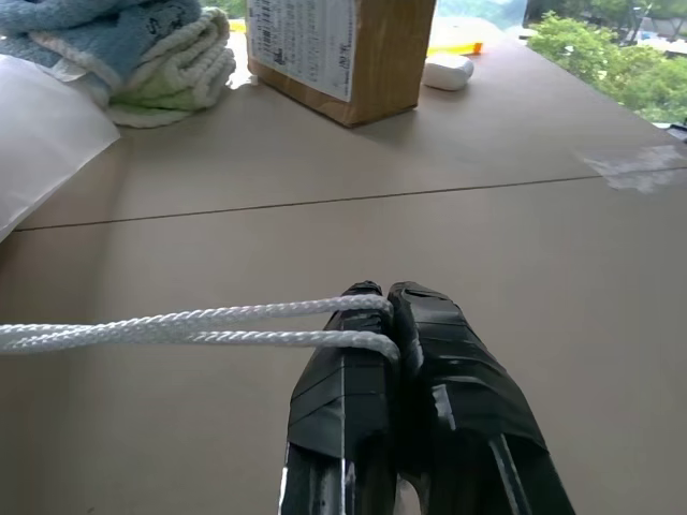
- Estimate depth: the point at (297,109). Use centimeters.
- Around 34.7 centimeters.
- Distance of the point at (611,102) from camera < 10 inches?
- No.
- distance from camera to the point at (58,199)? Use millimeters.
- Around 238 millimeters.
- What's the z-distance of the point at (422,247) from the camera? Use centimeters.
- Around 22.2 centimeters.
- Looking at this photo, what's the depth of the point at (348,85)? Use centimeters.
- Around 30.6 centimeters.
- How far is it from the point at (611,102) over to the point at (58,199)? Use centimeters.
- Around 46.5 centimeters.
